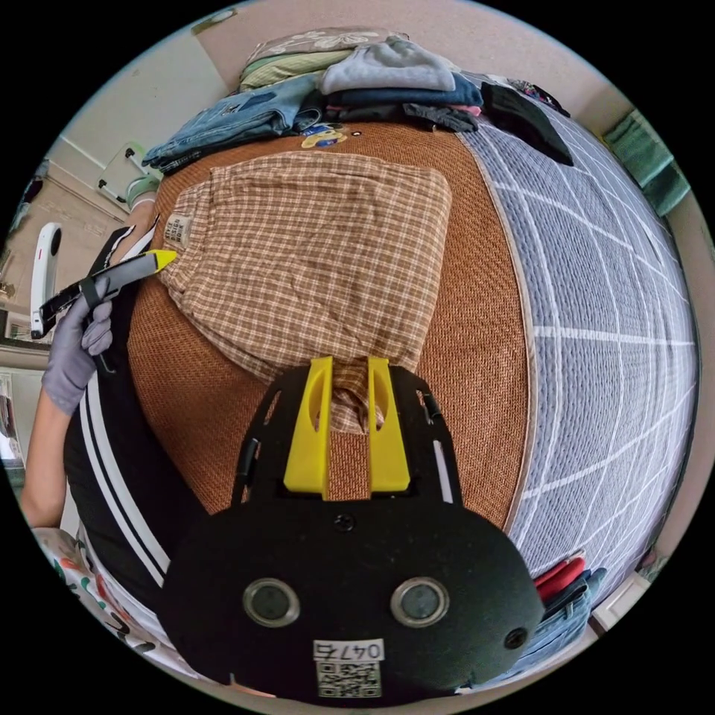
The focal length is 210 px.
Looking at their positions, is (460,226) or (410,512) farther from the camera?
(460,226)

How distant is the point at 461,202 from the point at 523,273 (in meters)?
0.10

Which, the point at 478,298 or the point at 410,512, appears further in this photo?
the point at 478,298

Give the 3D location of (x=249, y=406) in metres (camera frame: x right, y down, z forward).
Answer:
(-0.112, 0.044, 0.191)

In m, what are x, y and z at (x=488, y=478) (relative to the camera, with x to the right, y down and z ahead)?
(0.131, 0.120, 0.173)

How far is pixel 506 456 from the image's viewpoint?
6.75 inches

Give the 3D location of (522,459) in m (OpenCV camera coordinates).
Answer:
(0.172, 0.103, 0.168)

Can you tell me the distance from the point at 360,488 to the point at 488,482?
13.3 cm

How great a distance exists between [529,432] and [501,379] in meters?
0.07

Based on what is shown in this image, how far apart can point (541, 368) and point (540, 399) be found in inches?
1.28

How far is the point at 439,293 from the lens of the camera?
178 millimetres

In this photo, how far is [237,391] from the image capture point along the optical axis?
194 millimetres

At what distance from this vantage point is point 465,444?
0.576 ft

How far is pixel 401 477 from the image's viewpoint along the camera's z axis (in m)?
0.06

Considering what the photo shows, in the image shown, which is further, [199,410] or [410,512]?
[199,410]

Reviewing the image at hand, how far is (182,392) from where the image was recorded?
19.9 cm

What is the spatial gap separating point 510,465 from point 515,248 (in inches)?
9.05

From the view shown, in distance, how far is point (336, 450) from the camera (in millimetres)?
180

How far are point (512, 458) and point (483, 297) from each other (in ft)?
0.55

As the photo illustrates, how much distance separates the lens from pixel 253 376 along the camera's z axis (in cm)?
18.9

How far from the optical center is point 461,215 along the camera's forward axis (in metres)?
0.18
